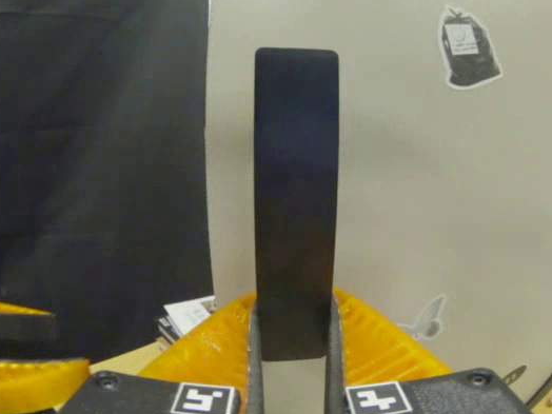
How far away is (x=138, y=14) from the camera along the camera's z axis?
0.785 meters

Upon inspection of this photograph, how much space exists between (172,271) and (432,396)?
1056mm

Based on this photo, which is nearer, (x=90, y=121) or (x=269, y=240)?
(x=269, y=240)

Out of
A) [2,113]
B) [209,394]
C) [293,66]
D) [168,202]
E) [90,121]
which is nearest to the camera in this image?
[209,394]

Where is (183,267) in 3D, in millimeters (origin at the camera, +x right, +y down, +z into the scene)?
(-299, 228, 1069)

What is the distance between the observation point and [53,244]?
2.816 ft

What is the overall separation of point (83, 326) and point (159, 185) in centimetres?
61.5

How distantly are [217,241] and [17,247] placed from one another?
966 millimetres

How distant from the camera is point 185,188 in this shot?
101.1cm

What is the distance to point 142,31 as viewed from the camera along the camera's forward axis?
2.641 ft

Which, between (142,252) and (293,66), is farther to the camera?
(142,252)

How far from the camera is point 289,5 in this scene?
0.134 m

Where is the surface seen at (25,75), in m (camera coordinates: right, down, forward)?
(-0.669, -0.360, 0.646)

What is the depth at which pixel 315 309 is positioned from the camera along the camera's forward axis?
12.9 centimetres

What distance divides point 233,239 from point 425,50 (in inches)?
5.35

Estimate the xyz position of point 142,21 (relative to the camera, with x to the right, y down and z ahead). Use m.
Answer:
(-0.403, -0.600, 0.800)

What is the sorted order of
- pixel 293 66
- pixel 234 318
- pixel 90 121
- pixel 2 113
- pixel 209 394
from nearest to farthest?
pixel 209 394 < pixel 293 66 < pixel 234 318 < pixel 2 113 < pixel 90 121

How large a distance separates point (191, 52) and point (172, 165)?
0.393 meters

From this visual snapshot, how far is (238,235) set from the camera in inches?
6.00

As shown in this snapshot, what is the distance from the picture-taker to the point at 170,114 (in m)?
0.904

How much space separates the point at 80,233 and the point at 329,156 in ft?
3.257

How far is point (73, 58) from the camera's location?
721 mm
